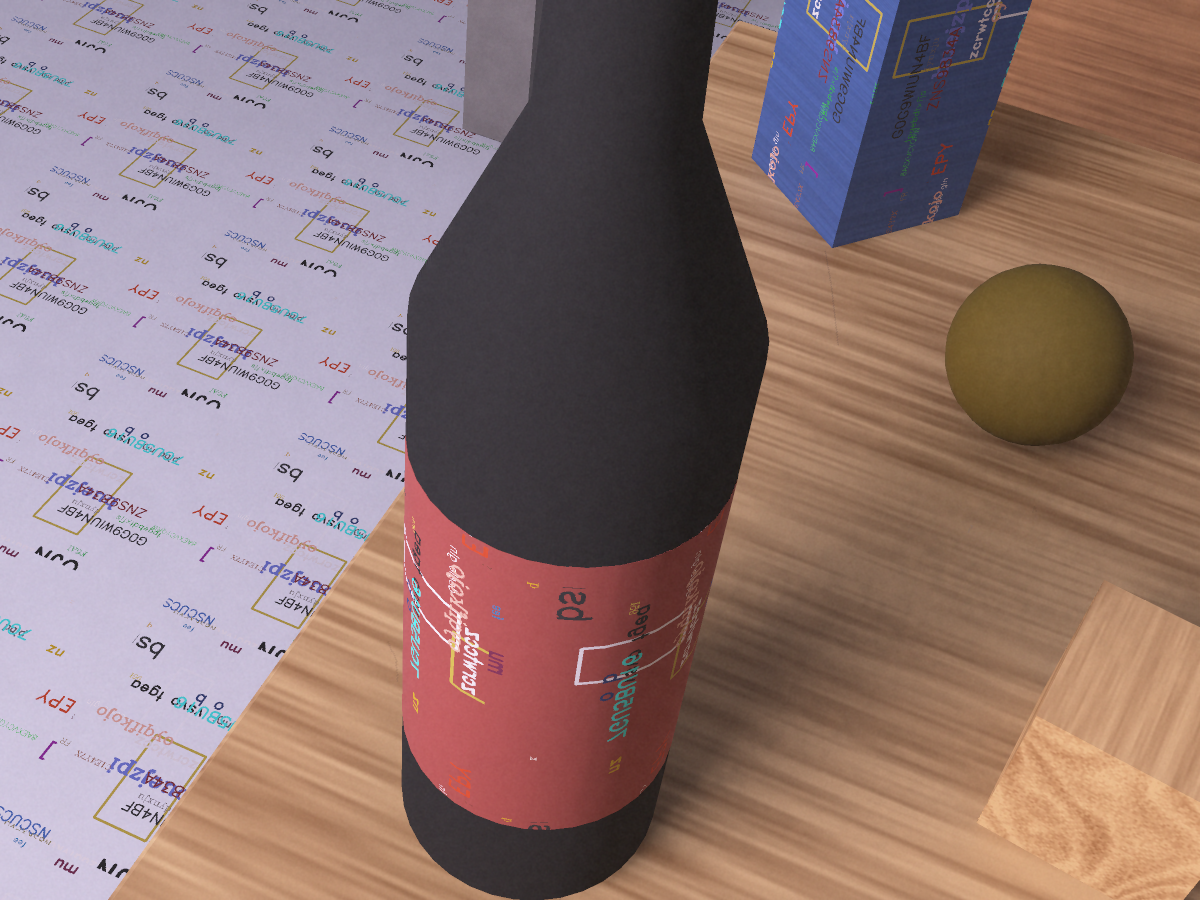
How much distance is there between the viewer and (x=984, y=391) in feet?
1.769

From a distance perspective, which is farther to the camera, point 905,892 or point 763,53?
point 763,53

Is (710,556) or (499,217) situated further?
(710,556)

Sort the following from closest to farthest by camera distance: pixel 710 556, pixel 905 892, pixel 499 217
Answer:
pixel 499 217 < pixel 710 556 < pixel 905 892

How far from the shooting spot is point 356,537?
4.324ft

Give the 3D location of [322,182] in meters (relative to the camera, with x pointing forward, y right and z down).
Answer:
(1.651, -0.303, -0.292)

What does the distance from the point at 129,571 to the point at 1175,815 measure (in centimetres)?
102.0

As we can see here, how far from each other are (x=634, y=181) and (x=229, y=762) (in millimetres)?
252

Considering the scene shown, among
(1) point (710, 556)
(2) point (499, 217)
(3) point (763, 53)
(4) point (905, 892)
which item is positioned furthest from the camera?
(3) point (763, 53)

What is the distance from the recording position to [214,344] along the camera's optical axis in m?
1.463

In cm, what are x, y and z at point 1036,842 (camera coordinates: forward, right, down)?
(44.8, 12.9, 11.6)

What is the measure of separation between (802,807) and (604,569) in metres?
0.170

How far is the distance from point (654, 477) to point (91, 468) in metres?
1.138

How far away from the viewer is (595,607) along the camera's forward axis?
328 mm

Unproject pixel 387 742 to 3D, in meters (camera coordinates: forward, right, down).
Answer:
(0.456, -0.064, 0.088)

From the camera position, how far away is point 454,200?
1.653 metres

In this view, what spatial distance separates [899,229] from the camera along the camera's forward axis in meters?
0.653

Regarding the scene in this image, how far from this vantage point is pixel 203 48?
180.2cm

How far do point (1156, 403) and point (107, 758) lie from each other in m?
0.848

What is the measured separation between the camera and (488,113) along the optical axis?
1709 mm

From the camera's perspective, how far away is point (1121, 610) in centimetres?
44.4

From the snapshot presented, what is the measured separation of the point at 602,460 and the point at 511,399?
0.070 feet

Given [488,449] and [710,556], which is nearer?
[488,449]
